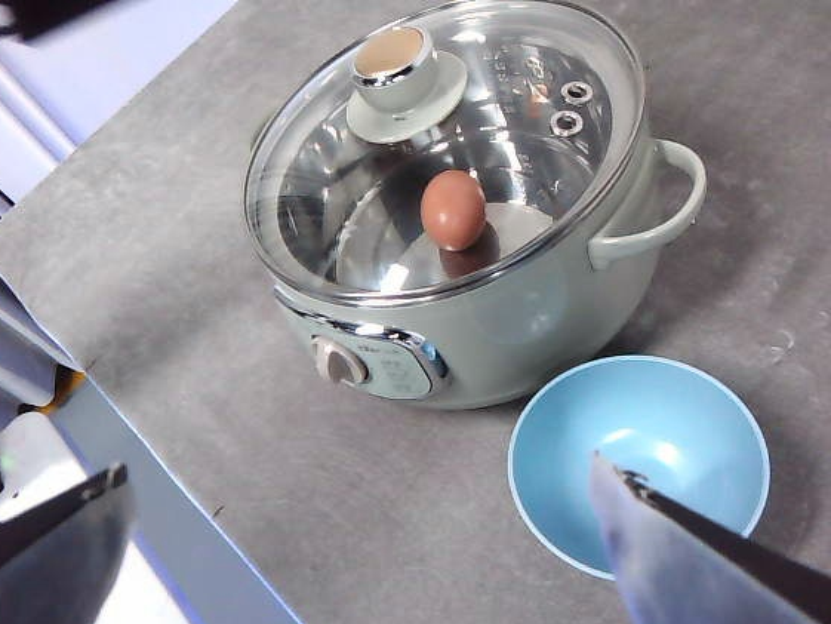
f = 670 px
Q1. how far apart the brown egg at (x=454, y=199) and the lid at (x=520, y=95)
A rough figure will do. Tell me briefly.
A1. 0.08 metres or so.

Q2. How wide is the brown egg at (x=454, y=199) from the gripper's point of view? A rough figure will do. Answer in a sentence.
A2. My estimate is 0.04 metres.

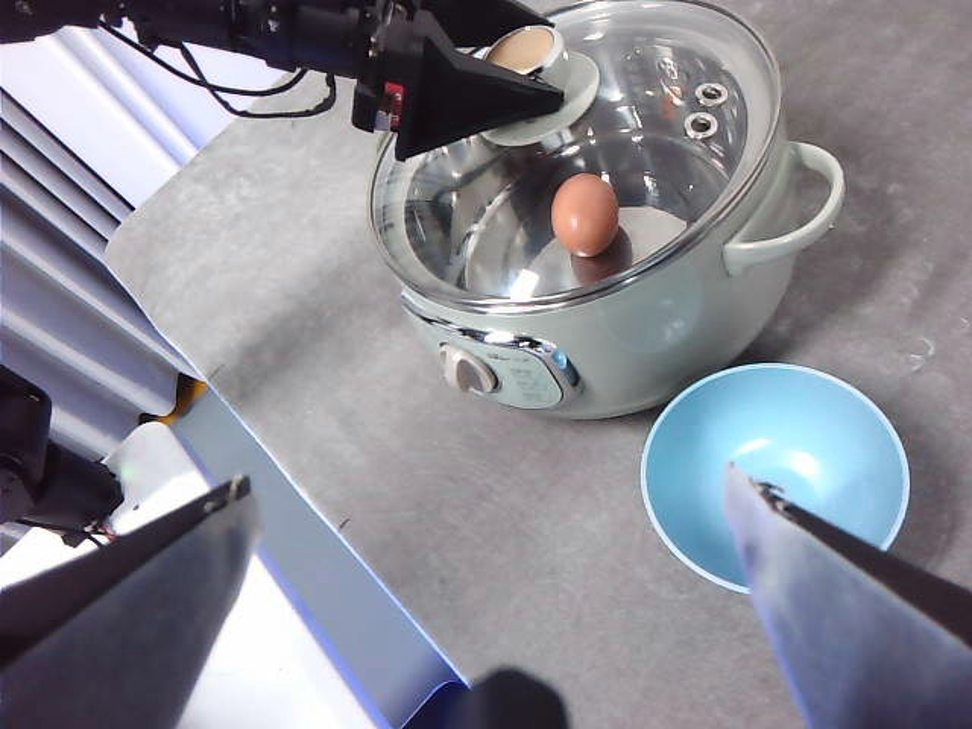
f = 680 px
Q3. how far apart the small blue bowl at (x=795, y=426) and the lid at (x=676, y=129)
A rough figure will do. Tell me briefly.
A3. 0.20 metres or so.

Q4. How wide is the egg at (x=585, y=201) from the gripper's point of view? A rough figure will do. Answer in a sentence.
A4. My estimate is 0.04 metres.

